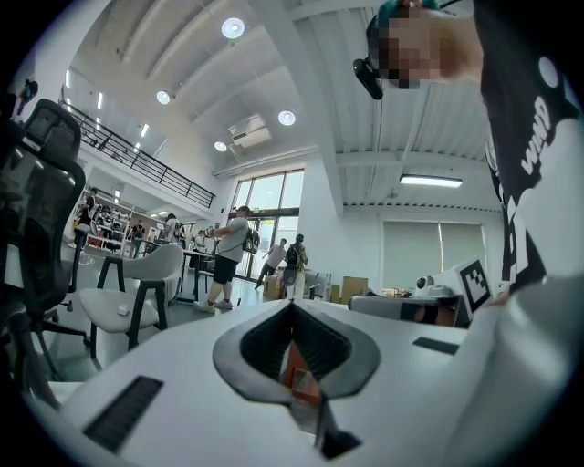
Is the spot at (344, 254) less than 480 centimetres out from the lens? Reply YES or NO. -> YES
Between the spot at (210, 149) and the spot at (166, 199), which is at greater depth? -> the spot at (210, 149)
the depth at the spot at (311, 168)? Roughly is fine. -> Its depth is about 450 centimetres.
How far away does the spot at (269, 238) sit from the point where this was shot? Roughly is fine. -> 471 centimetres from the camera.
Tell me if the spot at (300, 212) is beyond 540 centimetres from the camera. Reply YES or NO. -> NO
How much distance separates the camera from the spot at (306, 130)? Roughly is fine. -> Estimated at 403 centimetres.
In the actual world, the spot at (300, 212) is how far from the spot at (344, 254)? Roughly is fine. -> Straight line: 178 centimetres.
